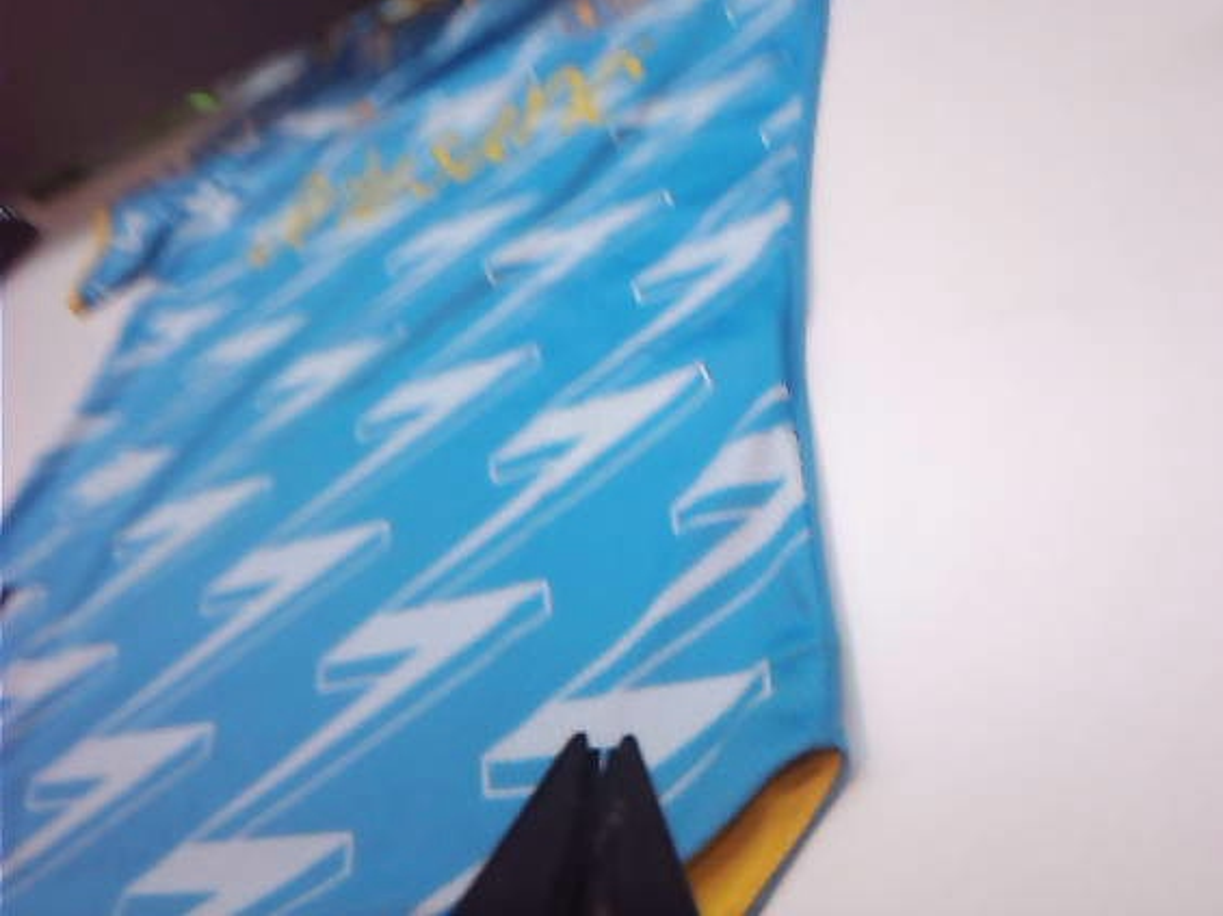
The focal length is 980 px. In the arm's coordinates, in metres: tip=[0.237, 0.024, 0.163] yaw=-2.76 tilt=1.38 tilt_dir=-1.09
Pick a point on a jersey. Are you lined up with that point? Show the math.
Jersey: at (434, 464)
Going straight down, the gripper lands: below the image
Gap right in the image ≈ -0.179 m
Gap up in the image ≈ 0.212 m
Image right, in the arm's axes = (cos(yaw), sin(yaw)) = (cos(-2.76), sin(-2.76)) = (-0.928, -0.372)
Image up, in the arm's axes = (-sin(yaw), cos(yaw)) = (0.372, -0.928)
Move = gap right * image right + gap up * image up = -0.179 * (-0.928, -0.372) + 0.212 * (0.372, -0.928) = (0.245, -0.130) m
New position = tip + move = (0.237, 0.024) + (0.245, -0.130) = (0.482, -0.106) m
Distance to move = sqrt(0.245^2 + (-0.130)^2) = 0.277 m
Lined up (within 0.02 m)? 0.277 >= 0.02, so no
